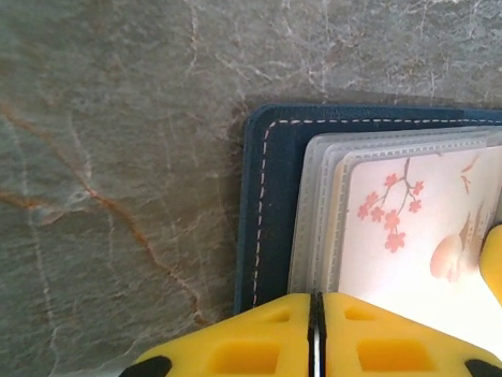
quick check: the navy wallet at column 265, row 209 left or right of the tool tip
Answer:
Left.
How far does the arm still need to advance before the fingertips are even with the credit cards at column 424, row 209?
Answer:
1.5 cm.
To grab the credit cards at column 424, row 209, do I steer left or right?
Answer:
Right.
